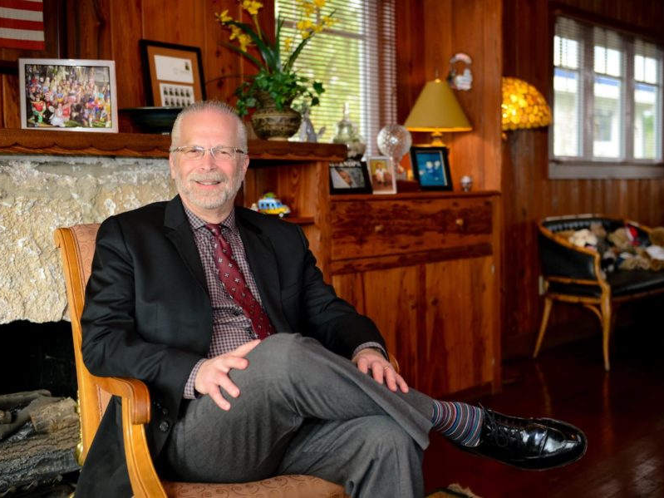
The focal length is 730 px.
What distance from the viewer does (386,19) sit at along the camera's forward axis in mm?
3965

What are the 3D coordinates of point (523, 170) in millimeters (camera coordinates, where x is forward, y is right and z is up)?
(4768, 1256, 519)

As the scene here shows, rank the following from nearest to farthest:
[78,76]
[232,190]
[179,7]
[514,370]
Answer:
[232,190] → [78,76] → [179,7] → [514,370]

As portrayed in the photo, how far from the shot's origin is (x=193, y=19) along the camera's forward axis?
296cm

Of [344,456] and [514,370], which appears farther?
[514,370]

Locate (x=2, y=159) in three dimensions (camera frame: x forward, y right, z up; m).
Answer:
(2.24, -1.01, 0.28)

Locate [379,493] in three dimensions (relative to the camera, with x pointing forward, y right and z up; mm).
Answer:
(1556, 101, -523)

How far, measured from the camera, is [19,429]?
2445mm

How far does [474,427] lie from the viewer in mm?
1782

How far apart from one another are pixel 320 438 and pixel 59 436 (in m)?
1.18

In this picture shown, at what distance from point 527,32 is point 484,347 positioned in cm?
220

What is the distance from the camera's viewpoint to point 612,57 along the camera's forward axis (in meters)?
5.68

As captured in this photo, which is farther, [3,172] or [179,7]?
[179,7]

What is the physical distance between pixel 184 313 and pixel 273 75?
1.32 m

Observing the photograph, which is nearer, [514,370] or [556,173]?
[514,370]

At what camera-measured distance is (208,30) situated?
3010mm

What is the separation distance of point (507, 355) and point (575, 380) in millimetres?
621

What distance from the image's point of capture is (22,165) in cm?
228

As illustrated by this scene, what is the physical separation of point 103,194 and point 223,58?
927 millimetres

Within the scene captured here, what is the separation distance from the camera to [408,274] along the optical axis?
3374mm

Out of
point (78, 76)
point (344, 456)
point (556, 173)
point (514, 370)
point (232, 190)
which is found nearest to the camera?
point (344, 456)

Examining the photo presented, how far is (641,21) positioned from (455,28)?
282 cm

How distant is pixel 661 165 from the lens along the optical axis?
6.26m
